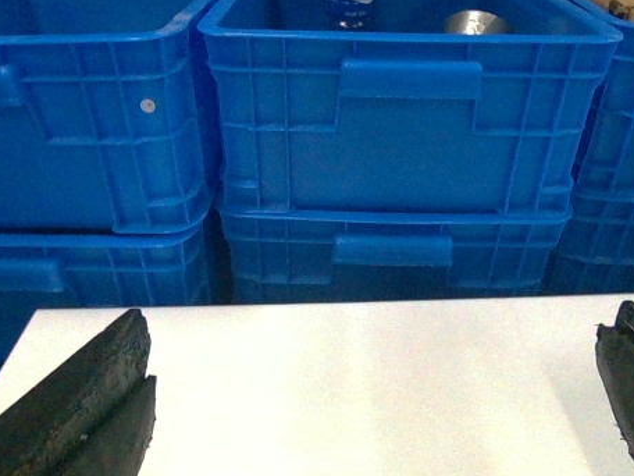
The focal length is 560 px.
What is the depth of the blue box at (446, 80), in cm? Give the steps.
Real size ≈ 29.3 cm
Edges: (215, 78), (600, 82)
Size in pixels = √((600 − 215)² + (82 − 78)²) = 385 px
Distance from the camera = focal length × real size ÷ size in pixels = 560 × 29.3 ÷ 385 = 42.6 cm
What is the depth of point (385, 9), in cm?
78.6
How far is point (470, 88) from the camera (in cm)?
40.8
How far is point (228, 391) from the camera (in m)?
0.387
